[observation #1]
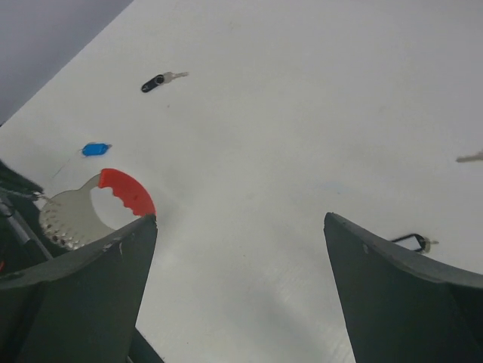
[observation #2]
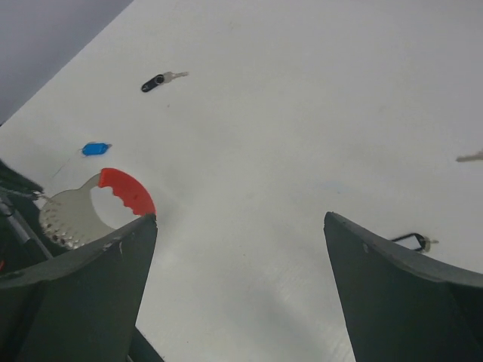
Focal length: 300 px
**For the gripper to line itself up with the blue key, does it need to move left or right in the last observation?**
Left.

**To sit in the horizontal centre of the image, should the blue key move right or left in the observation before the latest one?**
Right.

